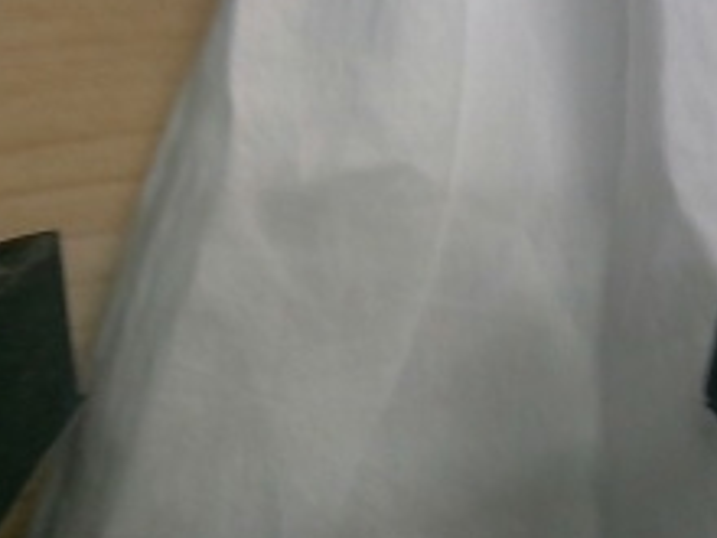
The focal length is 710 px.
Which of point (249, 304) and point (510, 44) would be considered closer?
point (249, 304)

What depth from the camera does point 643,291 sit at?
11.2 centimetres

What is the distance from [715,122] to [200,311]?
9.9 centimetres

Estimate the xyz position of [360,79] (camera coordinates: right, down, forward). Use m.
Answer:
(0.000, -0.035, 0.128)

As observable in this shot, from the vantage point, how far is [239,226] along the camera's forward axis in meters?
0.11

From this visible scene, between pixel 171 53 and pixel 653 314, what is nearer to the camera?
pixel 653 314

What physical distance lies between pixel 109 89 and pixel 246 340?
0.07 metres

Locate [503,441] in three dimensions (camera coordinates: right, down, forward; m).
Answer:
(0.020, 0.024, 0.101)

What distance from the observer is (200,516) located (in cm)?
9.1

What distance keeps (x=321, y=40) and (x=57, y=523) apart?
0.305 ft

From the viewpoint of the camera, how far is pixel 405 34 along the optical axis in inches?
5.36

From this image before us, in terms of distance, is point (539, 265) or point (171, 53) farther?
point (171, 53)

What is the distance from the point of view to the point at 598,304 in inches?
4.40

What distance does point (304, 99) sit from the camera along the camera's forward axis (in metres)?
0.12

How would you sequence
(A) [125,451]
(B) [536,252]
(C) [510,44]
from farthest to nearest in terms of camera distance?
(C) [510,44], (B) [536,252], (A) [125,451]

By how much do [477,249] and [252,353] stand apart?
0.130ft

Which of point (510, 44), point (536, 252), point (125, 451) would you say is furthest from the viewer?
point (510, 44)

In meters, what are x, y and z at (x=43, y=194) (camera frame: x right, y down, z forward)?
(-0.060, -0.014, 0.131)

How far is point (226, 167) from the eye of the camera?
11.5cm

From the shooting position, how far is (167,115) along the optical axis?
14.0 cm

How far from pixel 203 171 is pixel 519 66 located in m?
0.07

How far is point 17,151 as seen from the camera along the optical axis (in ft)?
0.44

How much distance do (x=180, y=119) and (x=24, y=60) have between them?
4.2cm
